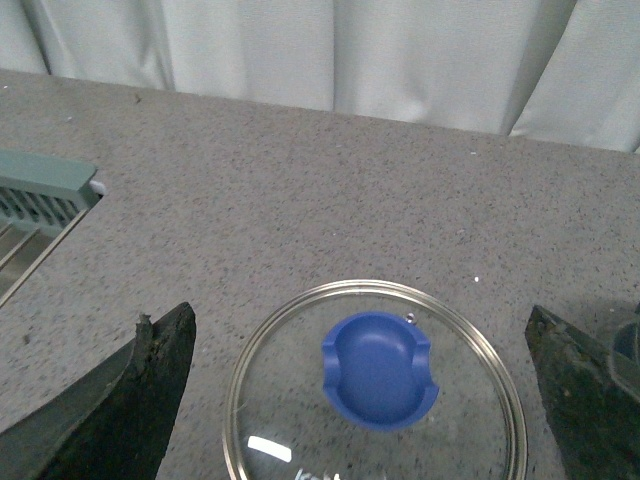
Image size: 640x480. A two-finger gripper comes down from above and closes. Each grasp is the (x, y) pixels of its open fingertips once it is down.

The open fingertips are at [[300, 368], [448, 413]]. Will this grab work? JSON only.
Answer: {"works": true}

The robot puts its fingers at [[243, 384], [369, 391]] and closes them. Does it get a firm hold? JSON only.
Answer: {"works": false, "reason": "finger_hits_object"}

